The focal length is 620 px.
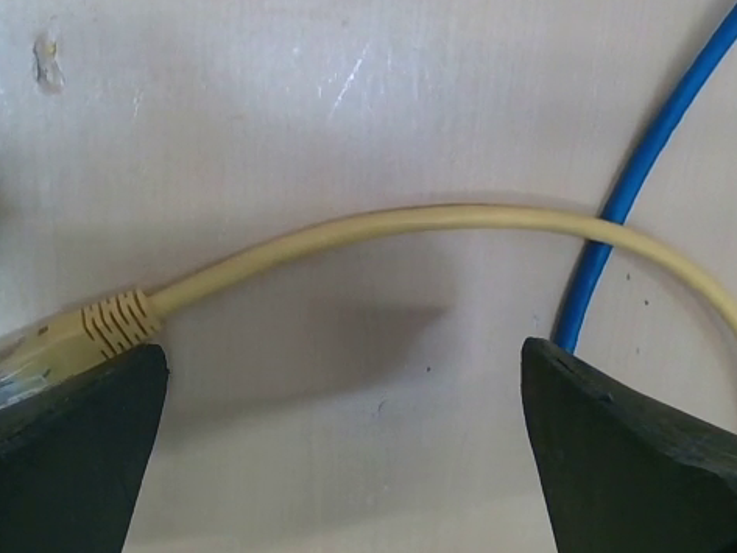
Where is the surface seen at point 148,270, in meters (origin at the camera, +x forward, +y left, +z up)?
(0.146, 0.052, 0.001)

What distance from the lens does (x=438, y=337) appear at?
0.17m

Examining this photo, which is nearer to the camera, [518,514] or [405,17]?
[405,17]

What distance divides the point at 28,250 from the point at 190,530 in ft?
0.28

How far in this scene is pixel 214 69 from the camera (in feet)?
0.46

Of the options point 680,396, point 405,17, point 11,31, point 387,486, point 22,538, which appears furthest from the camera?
point 680,396

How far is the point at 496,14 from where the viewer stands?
0.16m

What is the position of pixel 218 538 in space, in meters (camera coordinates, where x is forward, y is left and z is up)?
(0.170, 0.042, -0.073)

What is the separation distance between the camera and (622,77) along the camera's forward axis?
6.72 inches

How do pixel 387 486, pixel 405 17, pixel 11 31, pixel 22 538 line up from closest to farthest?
1. pixel 22 538
2. pixel 11 31
3. pixel 405 17
4. pixel 387 486

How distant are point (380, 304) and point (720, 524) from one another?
10.8 cm

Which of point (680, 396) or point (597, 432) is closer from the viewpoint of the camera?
point (597, 432)

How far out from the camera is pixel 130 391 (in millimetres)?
125

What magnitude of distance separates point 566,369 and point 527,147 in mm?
72

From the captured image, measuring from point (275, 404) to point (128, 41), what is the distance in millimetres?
95

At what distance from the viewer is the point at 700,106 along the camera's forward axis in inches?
7.11

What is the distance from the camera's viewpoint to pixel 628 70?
17.1 centimetres

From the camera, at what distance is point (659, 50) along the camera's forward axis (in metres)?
0.17

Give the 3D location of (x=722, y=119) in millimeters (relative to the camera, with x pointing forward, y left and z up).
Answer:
(184, -106, 47)

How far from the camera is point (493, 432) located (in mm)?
188

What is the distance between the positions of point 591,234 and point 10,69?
0.15m

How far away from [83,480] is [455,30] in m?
0.13

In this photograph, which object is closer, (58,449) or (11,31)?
(58,449)
